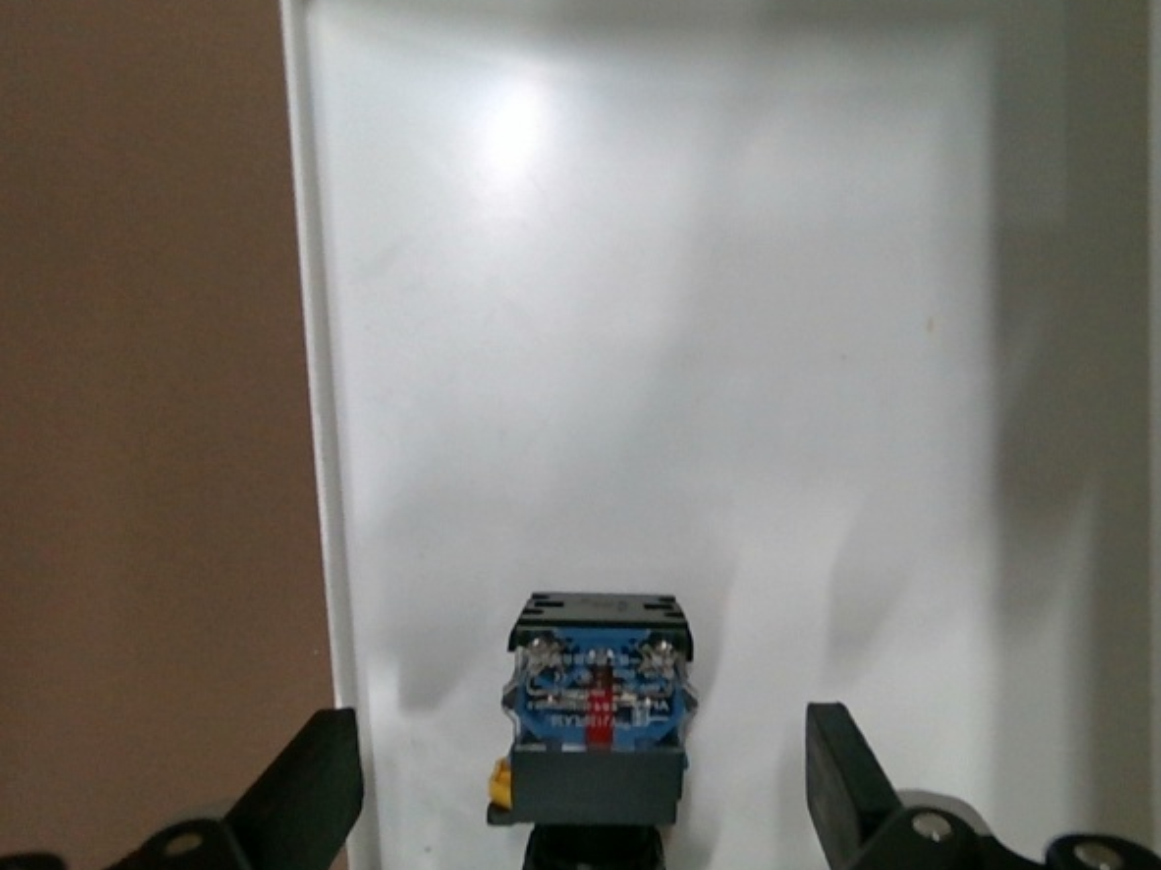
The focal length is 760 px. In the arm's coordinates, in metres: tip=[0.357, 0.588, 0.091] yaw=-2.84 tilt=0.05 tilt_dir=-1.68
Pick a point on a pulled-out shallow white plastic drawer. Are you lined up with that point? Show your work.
Pulled-out shallow white plastic drawer: pixel (784, 326)
Spot straight below the gripper: (583, 721)
Gap right in the image ≈ 0.056 m
Gap up in the image ≈ 0.088 m
Image right, in the arm's axes = (cos(yaw), sin(yaw)) = (cos(-2.84), sin(-2.84)) = (-0.955, -0.297)
Image up, in the arm's axes = (-sin(yaw), cos(yaw)) = (0.297, -0.955)
Move = gap right × image right + gap up × image up = 0.056 × (-0.955, -0.297) + 0.088 × (0.297, -0.955) = (-0.027, -0.101) m
Target = tip + move = (0.357, 0.588) + (-0.027, -0.101) = (0.330, 0.487) m
Distance to move = √((-0.027)² + (-0.101)²) = 0.105 m
Lined up (within 0.02 m)? 0.105 ≥ 0.02, so no
